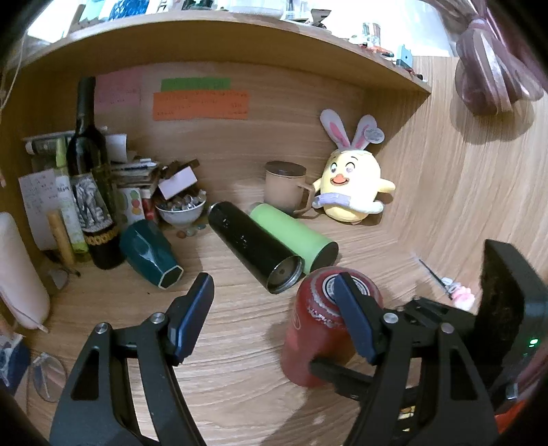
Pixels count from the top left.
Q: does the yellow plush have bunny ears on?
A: Yes, it has bunny ears on its head.
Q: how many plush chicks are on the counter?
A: Just one
Q: Is the black tumbler at (x=253, y=250) more in the foreground than the red cup at (x=315, y=333)?
A: no
Q: Tell me the distance between the camera and the teal cup at (x=151, y=254). [cm]
A: about 24.1 cm
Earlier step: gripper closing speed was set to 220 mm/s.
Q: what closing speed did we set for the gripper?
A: 220 mm/s
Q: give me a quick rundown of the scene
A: A wooden surface with a curved shelf above it holds a bunch of cups, a dark bottle, a plush toy and assorted clutter along the back and left. Black gripper fingers reach in from the bottom, and another black robotic device is at the right next to a red cup.
